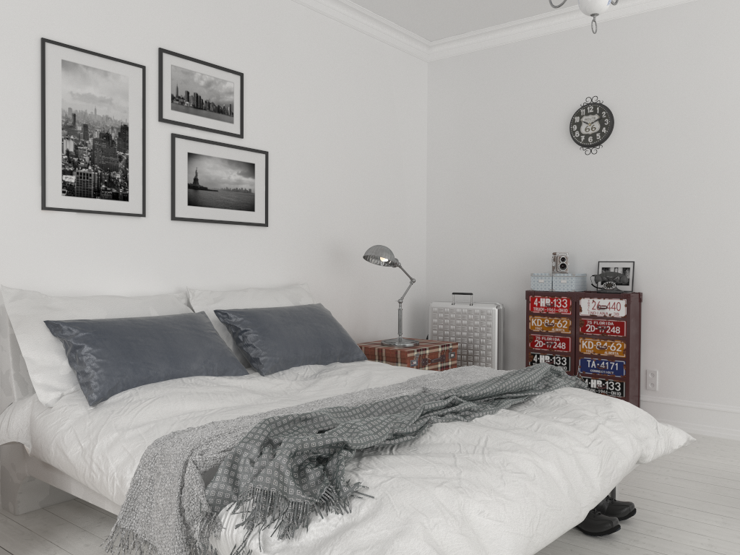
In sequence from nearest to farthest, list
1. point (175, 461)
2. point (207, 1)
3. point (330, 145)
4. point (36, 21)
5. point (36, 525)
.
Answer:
point (175, 461) → point (36, 525) → point (36, 21) → point (207, 1) → point (330, 145)

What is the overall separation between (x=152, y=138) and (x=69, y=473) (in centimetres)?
188

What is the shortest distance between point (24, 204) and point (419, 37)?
3530mm

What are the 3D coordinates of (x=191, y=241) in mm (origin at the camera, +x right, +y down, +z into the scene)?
(-1035, -207, 3707)

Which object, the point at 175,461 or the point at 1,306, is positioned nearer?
the point at 175,461

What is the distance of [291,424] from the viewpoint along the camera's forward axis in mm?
2029

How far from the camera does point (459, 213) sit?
5.42 m

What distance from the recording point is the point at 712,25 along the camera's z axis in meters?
4.22

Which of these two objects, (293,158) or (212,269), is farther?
(293,158)

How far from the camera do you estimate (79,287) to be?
319 centimetres

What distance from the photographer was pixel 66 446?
2.36 m

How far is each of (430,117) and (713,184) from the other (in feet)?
7.70

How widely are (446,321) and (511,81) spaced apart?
1983mm

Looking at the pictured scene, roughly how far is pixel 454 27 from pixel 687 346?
2.99 meters

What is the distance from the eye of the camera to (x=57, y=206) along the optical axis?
3092mm

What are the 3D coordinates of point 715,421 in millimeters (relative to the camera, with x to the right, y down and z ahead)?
(2278, 950, 4222)

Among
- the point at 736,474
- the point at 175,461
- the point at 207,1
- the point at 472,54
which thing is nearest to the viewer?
the point at 175,461

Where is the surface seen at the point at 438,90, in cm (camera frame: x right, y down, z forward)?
(59, -161, 554)

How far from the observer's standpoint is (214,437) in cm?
201

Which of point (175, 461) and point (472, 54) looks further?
point (472, 54)

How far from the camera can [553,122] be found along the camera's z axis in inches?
193

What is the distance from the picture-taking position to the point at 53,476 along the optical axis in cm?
259

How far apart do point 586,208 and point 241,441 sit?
361cm
